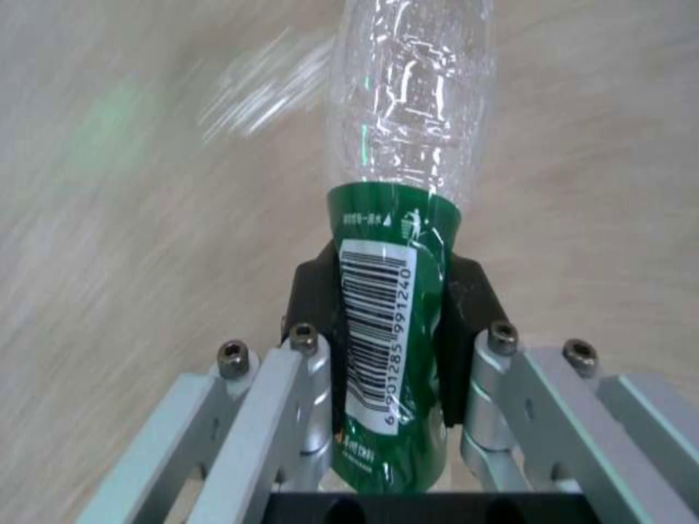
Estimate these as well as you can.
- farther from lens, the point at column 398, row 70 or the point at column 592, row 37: point at column 592, row 37
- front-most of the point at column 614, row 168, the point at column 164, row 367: point at column 164, row 367
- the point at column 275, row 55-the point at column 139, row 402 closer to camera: point at column 139, row 402
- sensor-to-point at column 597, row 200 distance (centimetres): 23.4
